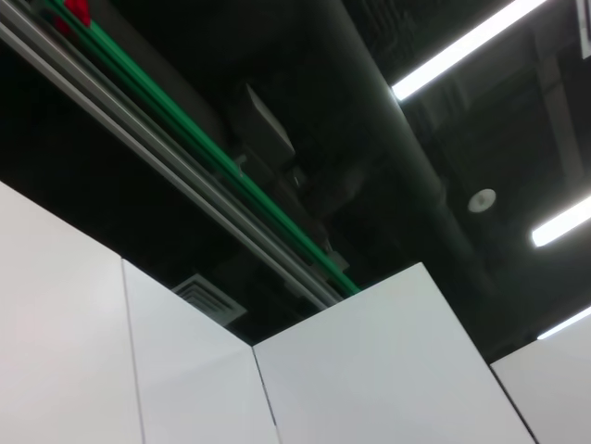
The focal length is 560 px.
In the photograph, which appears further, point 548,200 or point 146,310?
point 548,200

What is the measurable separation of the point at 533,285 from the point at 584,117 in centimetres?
119.6

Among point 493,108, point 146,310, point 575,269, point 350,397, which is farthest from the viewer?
point 575,269

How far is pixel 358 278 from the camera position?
132.00 inches

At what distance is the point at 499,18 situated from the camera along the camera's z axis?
7.570 ft

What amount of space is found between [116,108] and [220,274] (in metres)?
1.047

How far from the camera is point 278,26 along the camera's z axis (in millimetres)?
2116

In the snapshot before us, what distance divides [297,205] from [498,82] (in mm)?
1083

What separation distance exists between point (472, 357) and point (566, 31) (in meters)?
2.069

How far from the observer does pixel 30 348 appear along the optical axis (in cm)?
54.9

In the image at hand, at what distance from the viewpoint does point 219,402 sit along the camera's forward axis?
0.815 metres

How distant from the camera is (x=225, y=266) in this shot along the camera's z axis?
2.569 m

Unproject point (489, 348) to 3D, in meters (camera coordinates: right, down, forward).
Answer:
(1.328, 0.871, 3.908)

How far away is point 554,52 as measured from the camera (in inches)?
101.56

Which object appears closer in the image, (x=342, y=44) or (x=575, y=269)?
(x=342, y=44)

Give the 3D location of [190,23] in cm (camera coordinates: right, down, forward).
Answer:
(-37.4, -70.7, 202.2)

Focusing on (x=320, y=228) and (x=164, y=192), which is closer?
(x=164, y=192)

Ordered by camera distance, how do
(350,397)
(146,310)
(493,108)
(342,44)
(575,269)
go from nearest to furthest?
(146,310) → (350,397) → (342,44) → (493,108) → (575,269)

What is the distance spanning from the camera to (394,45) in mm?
2339

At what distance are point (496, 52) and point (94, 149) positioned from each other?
1.740 metres

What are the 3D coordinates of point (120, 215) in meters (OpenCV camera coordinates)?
(-0.672, -0.025, 2.174)

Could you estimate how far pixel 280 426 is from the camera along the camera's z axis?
96.8cm

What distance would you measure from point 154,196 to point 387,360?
1.380 metres
